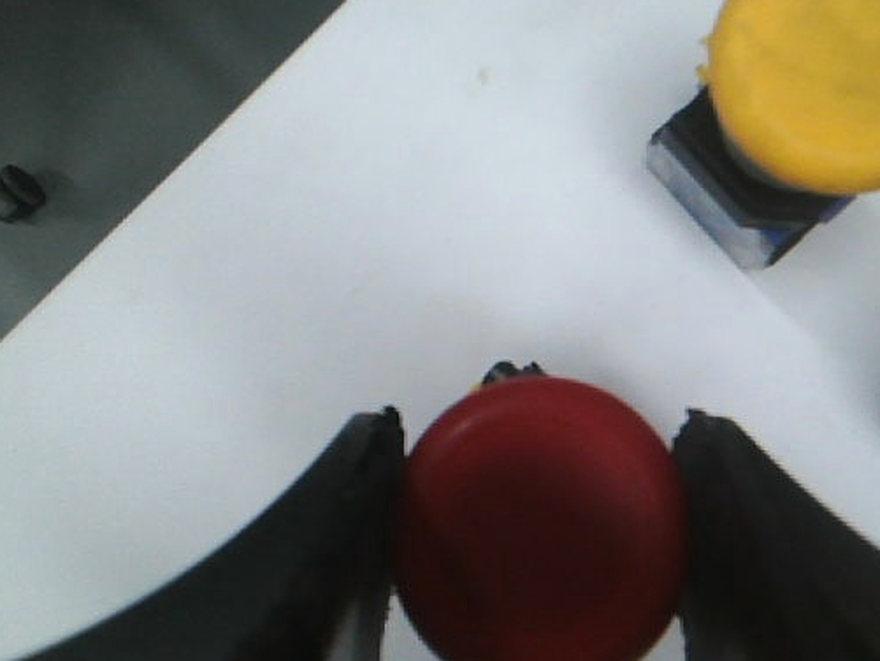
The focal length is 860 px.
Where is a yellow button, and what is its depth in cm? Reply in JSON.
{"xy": [847, 69], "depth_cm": 12.5}
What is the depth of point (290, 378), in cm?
20.1
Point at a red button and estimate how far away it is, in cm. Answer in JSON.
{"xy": [543, 515], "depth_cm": 10.6}
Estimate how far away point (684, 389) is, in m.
0.200
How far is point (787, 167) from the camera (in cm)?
12.8
